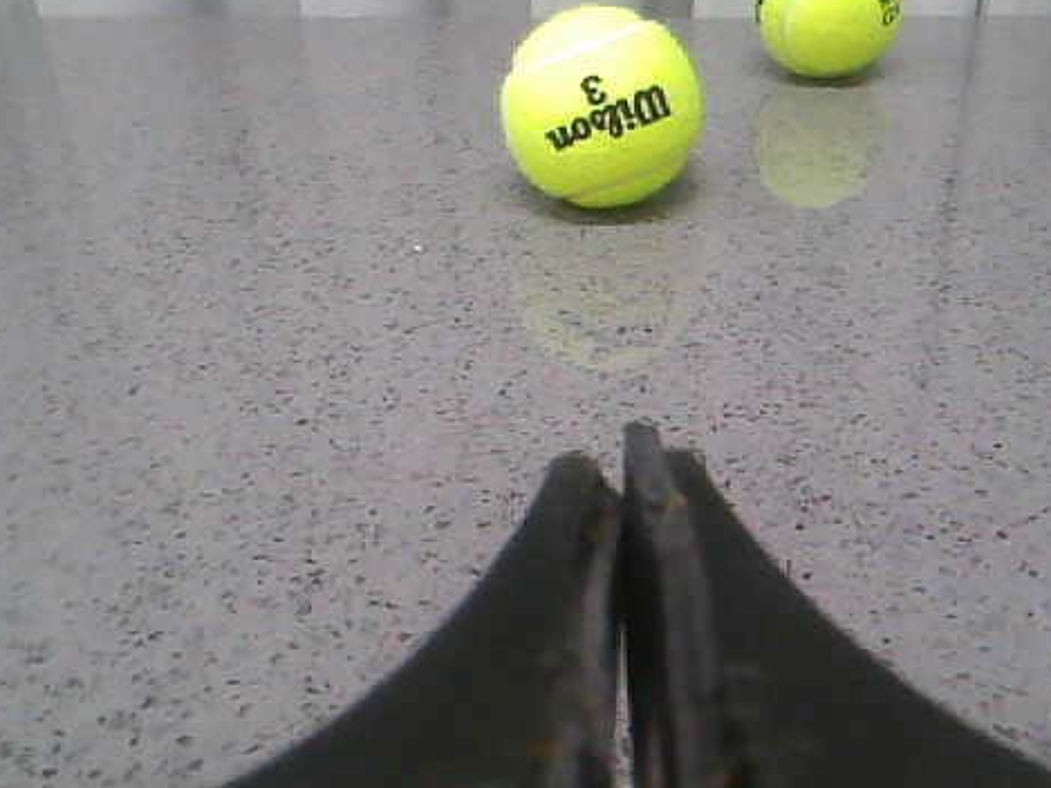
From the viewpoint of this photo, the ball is 35.1 cm away.
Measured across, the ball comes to 6.7 cm.
